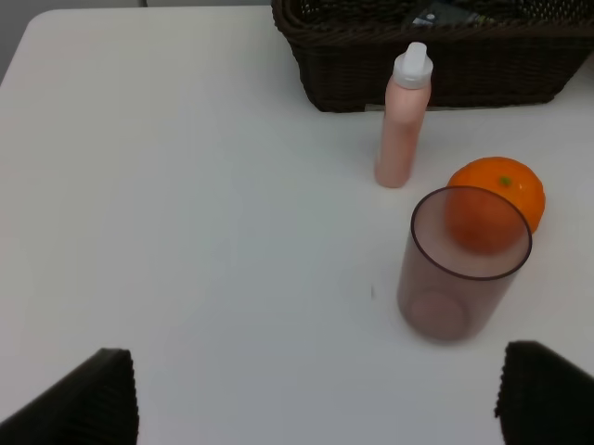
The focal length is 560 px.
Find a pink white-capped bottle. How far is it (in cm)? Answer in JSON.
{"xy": [406, 117], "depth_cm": 42.6}
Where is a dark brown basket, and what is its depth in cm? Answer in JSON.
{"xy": [520, 69], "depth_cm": 49.8}
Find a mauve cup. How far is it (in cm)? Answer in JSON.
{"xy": [461, 262], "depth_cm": 38.6}
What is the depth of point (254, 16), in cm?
62.8
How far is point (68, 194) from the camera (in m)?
0.482
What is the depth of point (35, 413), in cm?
8.6
